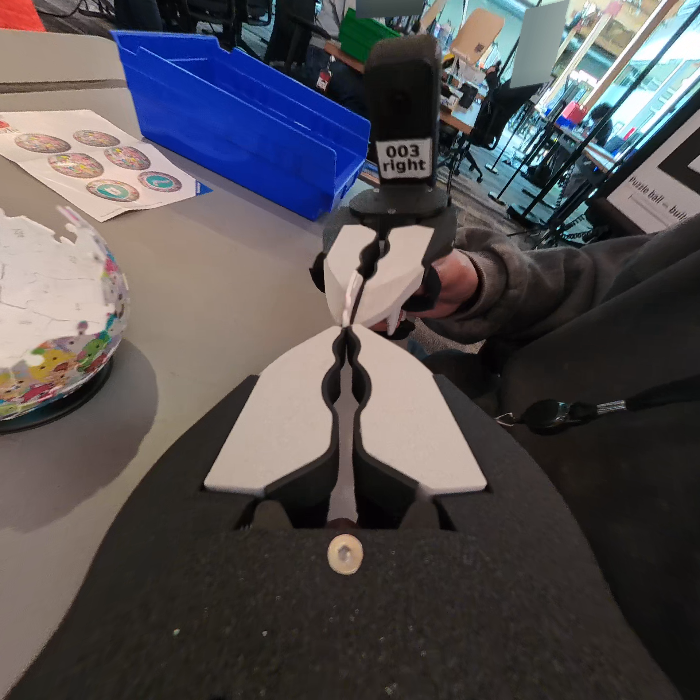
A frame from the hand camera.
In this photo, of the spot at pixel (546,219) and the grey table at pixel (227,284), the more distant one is the spot at pixel (546,219).
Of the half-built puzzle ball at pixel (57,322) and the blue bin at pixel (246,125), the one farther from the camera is the blue bin.
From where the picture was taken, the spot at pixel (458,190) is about 313.0 centimetres away.
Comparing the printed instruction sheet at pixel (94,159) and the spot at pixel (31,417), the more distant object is the printed instruction sheet at pixel (94,159).
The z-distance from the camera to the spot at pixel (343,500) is 21.8 centimetres.
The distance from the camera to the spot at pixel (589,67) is 434.5 centimetres.
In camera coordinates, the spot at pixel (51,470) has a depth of 17.0 centimetres.
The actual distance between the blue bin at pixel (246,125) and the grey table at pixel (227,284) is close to 21.4 centimetres.
